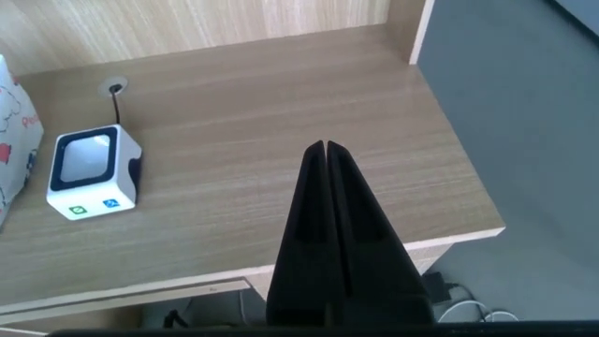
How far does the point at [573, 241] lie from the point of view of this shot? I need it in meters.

approx. 1.110 m

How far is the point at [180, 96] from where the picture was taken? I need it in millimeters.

approx. 574 mm

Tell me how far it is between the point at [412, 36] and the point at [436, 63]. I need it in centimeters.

approx. 130.8 cm

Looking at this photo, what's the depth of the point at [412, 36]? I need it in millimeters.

approx. 574 mm

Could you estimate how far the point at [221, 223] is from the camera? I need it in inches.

approx. 16.7 in

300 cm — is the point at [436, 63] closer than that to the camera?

yes

